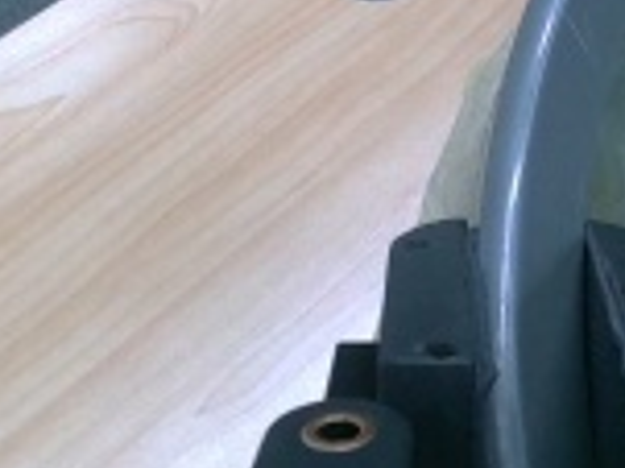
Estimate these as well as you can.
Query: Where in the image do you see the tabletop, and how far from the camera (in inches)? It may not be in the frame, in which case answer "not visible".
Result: (x=14, y=246), 17.1 inches
